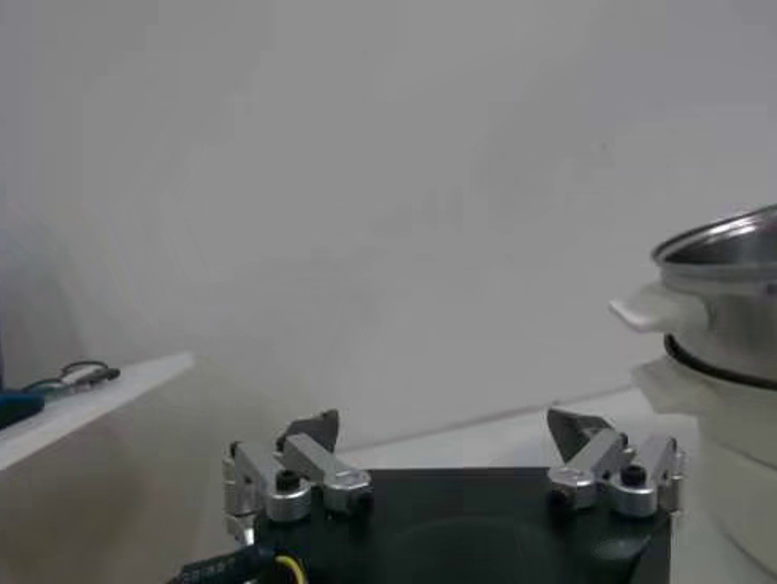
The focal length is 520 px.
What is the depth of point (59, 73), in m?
0.721
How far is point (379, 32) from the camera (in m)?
0.670
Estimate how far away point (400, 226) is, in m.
0.706
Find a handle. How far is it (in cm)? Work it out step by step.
Location: (657, 311)
Opposite edges: (611, 307), (706, 307)
Size in pixels = 706 − 611 = 95 px
Real size ≈ 6.7 cm
Distance = focal length × real size / size in pixels = 520 × 6.7 / 95 = 36.7 cm
